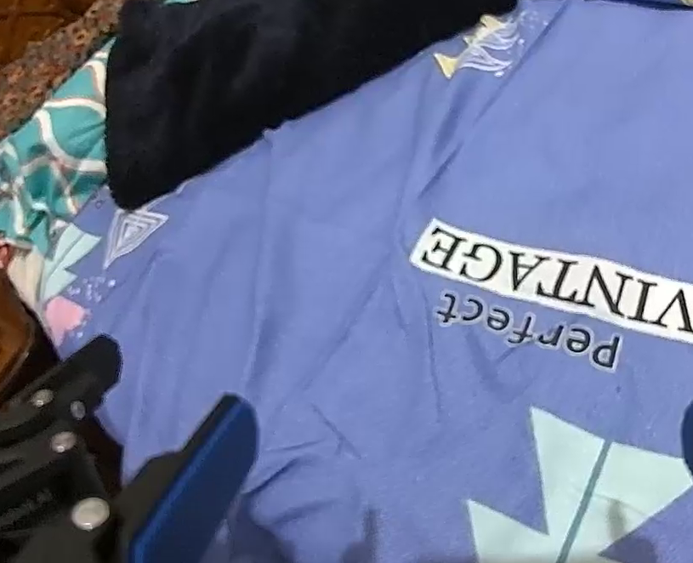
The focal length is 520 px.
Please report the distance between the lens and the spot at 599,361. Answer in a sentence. Relative to the camera, the spot at 599,361 sits at a depth of 22.3 centimetres.
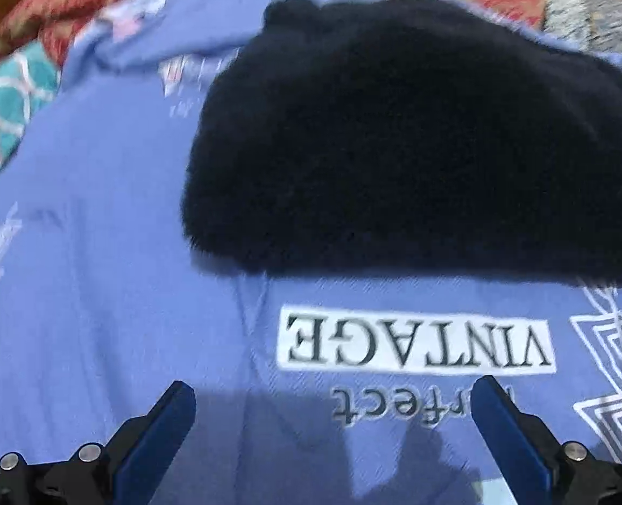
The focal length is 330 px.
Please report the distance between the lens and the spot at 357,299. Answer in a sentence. Relative to the camera, the spot at 357,299 sits at a depth of 18.5 centimetres.
